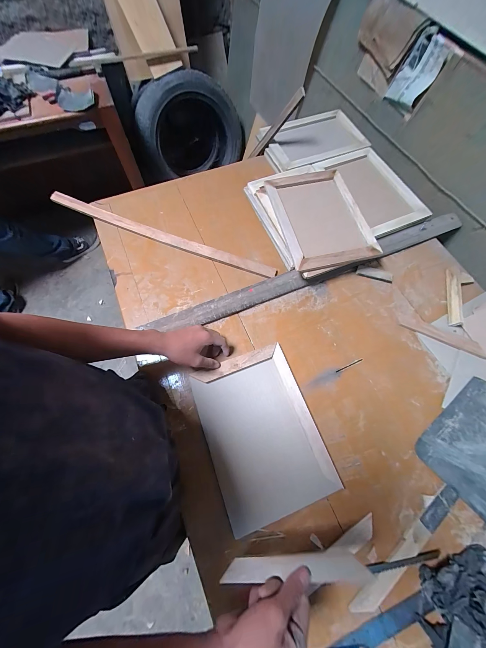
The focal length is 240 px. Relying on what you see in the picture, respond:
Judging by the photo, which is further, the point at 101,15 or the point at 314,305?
the point at 101,15

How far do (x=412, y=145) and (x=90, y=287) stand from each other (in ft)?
5.52

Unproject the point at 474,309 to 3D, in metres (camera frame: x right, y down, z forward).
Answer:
(0.532, -0.033, 0.556)

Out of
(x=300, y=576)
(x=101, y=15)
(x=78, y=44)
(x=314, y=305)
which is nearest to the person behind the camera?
(x=300, y=576)

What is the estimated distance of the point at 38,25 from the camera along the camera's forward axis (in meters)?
1.14

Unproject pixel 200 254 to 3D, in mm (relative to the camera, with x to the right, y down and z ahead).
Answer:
(-110, -180, 626)

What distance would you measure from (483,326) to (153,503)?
709 millimetres

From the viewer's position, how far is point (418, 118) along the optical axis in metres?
0.70

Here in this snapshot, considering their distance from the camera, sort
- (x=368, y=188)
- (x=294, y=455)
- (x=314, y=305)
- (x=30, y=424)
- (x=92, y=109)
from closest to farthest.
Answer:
1. (x=30, y=424)
2. (x=294, y=455)
3. (x=314, y=305)
4. (x=368, y=188)
5. (x=92, y=109)

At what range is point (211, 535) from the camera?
0.42 m

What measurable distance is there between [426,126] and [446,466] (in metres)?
0.88

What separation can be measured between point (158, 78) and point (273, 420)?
1.61m

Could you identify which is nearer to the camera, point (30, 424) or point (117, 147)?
point (30, 424)

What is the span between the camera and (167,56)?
1089 millimetres

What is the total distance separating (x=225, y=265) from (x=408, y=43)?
0.78 m

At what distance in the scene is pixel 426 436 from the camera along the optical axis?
0.48m

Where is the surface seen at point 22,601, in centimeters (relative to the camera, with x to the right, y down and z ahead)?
(-12.9, 16.3, 14.2)

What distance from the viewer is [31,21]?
1145 millimetres

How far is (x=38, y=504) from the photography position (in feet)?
0.51

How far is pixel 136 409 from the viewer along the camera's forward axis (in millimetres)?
318

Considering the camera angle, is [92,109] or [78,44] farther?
[78,44]

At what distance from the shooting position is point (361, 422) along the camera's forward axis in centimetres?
48.7

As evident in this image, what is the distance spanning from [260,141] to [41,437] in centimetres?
88.9
